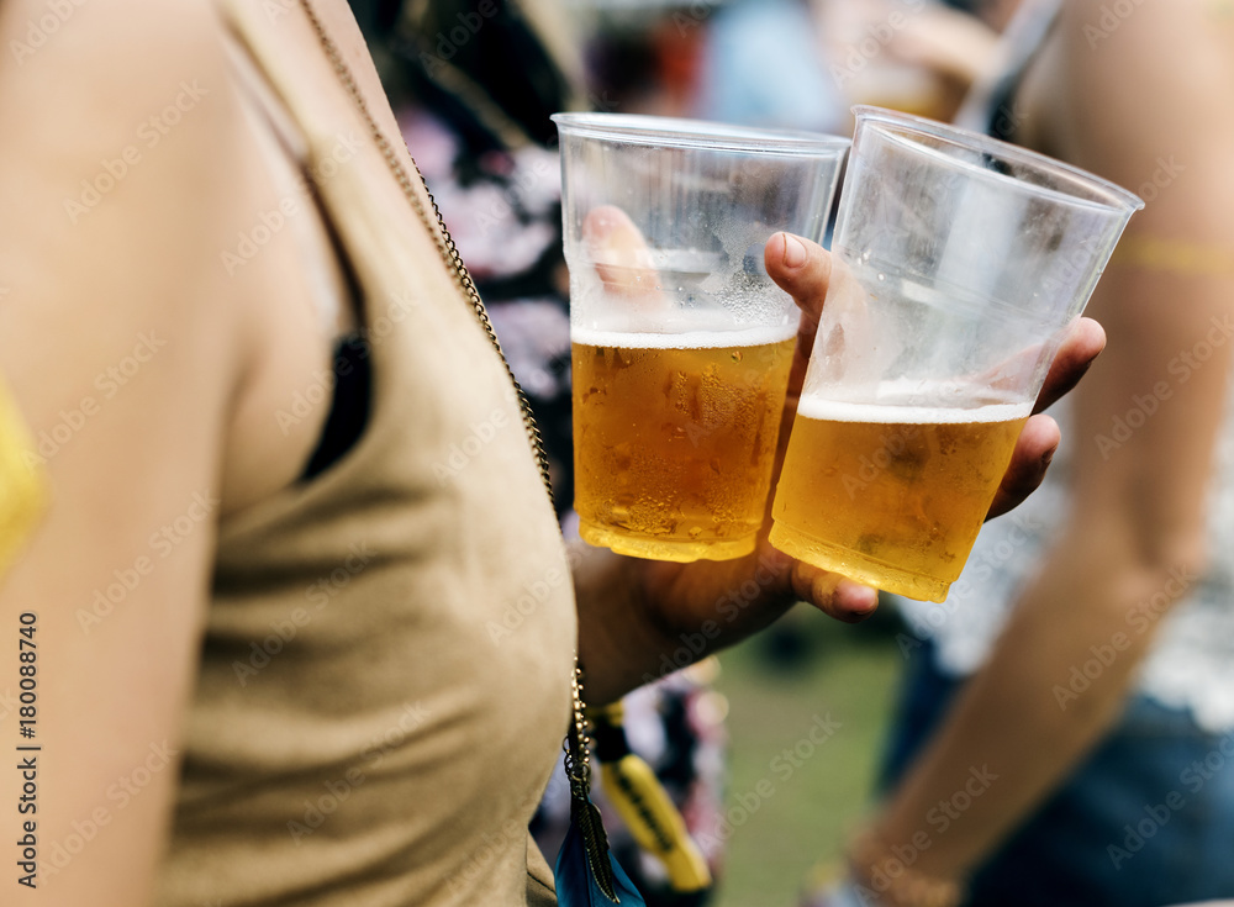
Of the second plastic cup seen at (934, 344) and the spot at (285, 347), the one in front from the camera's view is the spot at (285, 347).
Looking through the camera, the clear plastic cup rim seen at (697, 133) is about 42.9 centimetres away.
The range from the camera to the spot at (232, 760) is 36.8 centimetres.
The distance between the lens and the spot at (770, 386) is 43.8 centimetres.
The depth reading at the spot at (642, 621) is 53.7 centimetres.
